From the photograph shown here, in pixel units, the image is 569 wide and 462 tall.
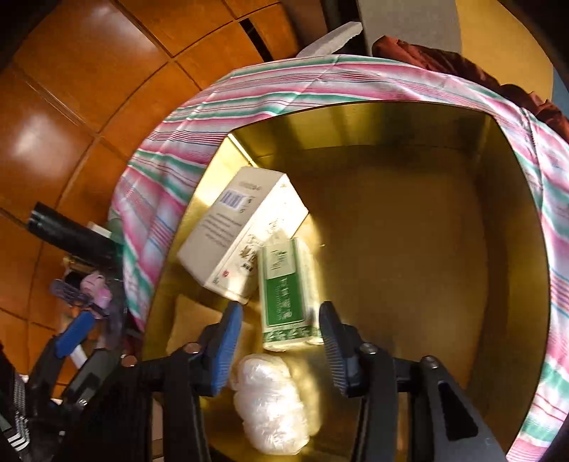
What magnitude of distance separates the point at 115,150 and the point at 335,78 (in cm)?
68.6

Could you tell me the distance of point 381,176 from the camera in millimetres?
170

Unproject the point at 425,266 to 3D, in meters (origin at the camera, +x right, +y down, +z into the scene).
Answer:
(0.104, 0.013, 0.130)

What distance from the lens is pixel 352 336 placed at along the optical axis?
0.083 m

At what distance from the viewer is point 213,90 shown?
0.478 metres

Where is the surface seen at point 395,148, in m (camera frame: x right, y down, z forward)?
(0.112, -0.096, 0.174)

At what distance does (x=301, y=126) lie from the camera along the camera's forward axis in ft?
0.633

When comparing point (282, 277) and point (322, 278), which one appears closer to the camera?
point (282, 277)

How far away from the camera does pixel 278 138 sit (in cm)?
21.4

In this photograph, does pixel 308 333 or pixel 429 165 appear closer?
pixel 308 333

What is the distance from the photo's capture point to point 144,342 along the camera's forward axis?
0.484 feet

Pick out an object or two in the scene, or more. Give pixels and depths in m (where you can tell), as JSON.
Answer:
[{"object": "gold tin", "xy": [512, 248]}, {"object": "crumpled white plastic bag", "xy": [270, 401], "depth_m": 0.104}, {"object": "green-labelled box", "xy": [282, 291], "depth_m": 0.134}]

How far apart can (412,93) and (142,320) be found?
46.4 cm

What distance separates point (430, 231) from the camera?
136 mm

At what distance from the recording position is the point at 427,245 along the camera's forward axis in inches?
5.27

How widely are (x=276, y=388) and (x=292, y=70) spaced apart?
1.632 ft

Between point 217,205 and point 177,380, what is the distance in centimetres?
13.6

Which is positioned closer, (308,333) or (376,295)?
(308,333)
